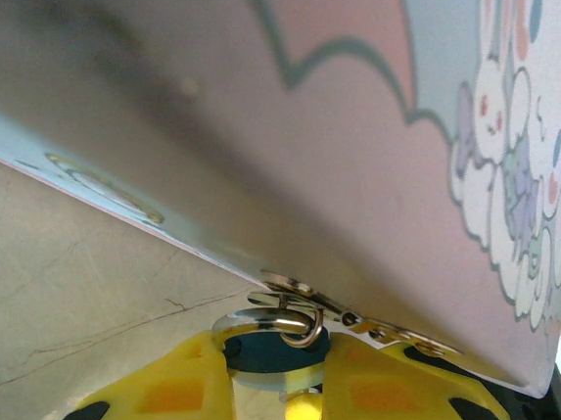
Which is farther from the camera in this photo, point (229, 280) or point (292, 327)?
point (229, 280)

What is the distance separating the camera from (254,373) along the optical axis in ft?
0.271

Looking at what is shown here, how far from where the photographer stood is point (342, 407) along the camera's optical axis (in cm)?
6.4

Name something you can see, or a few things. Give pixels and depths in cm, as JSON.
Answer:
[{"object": "padlock", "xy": [259, 352], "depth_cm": 8.3}]

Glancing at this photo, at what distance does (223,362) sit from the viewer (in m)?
0.077

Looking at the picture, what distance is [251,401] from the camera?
0.435ft

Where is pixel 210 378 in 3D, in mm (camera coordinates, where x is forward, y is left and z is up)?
(70, 13, -31)

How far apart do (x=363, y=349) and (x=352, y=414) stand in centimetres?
2.3

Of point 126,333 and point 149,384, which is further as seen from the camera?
point 126,333

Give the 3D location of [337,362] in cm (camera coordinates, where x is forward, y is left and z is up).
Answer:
(7.6, -1.1, -3.0)

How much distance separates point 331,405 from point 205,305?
0.057 m

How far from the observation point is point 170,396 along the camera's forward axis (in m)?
0.069

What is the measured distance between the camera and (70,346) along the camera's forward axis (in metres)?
0.086

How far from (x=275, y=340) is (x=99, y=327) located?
43 mm

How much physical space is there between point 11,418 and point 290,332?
2.43 inches

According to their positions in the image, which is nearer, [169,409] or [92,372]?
[169,409]

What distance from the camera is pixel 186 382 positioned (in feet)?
0.227

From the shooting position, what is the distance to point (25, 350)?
79mm
